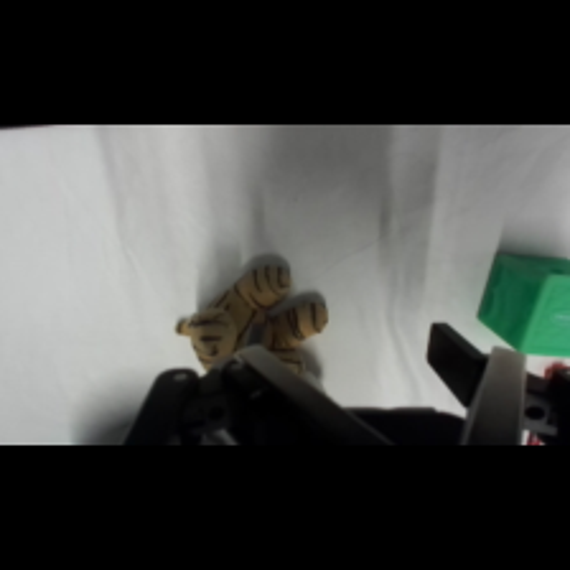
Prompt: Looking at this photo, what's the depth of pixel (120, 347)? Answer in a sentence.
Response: Pixel (120, 347) lies at roughly 276 mm from the camera.

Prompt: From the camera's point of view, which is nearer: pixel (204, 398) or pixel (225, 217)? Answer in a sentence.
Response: Between pixel (204, 398) and pixel (225, 217), the one more in the foreground is pixel (204, 398).

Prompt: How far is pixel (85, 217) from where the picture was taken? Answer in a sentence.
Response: Relative to the camera, pixel (85, 217) sits at a depth of 242 mm.

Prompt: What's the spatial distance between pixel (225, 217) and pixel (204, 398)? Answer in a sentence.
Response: The distance from pixel (225, 217) to pixel (204, 398) is 167 mm.

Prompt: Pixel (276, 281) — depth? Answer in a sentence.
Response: The distance between the lens and pixel (276, 281) is 236 mm.

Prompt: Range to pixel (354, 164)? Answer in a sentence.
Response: Pixel (354, 164) is at a depth of 226 mm.

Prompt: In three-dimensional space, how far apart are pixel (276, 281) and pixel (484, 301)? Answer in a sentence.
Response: Measured point to point, pixel (276, 281) and pixel (484, 301) are 170 mm apart.

